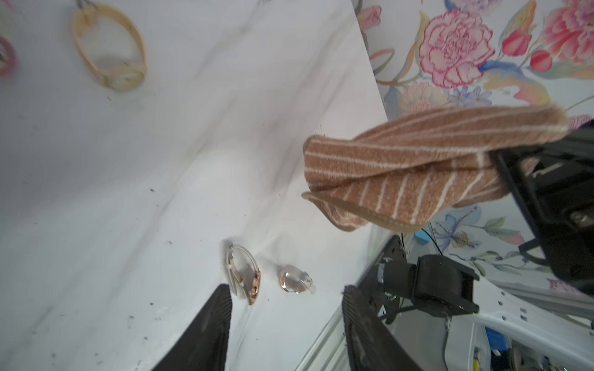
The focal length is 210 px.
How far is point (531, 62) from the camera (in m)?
0.400
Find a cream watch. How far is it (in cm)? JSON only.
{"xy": [122, 79], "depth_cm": 20.1}
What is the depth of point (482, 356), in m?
0.603
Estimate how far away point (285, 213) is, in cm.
30.7
